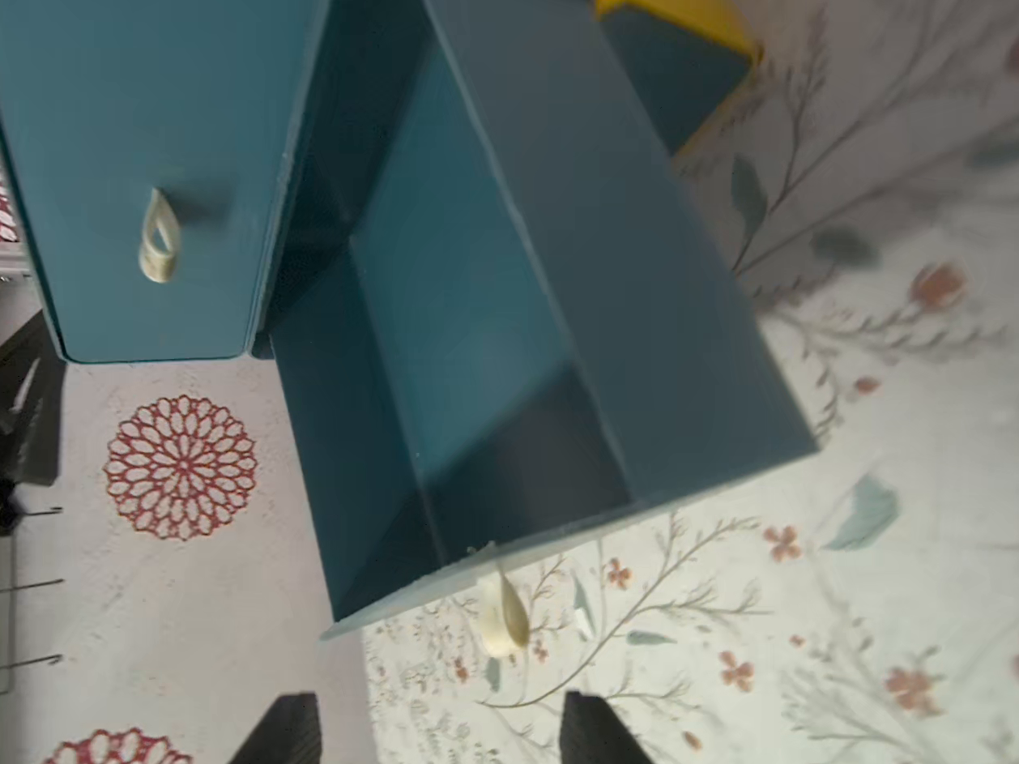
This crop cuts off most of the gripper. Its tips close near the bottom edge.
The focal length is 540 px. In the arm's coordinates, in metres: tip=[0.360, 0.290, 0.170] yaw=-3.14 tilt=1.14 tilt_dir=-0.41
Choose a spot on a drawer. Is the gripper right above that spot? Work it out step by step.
Drawer: at (543, 273)
Going straight down, the gripper lands at: (901, 581)
Gap right in the image ~ 0.000 m
Gap up in the image ~ 0.074 m
Image right, in the arm's axes = (cos(yaw), sin(yaw)) = (cos(-3.14), sin(-3.14)) = (-1.000, -0.002)
Image up, in the arm's axes = (-sin(yaw), cos(yaw)) = (0.002, -1.000)
Move = gap right * image right + gap up * image up = 0.000 * (-1.000, -0.002) + 0.074 * (0.002, -1.000) = (0.000, -0.074) m
Goal = tip + move = (0.360, 0.290) + (0.000, -0.074) = (0.360, 0.216) m
Length of the move = sqrt(0.000**2 + (-0.074)**2) = 0.074 m
Lined up (within 0.02 m)? 0.074 >= 0.02, so no
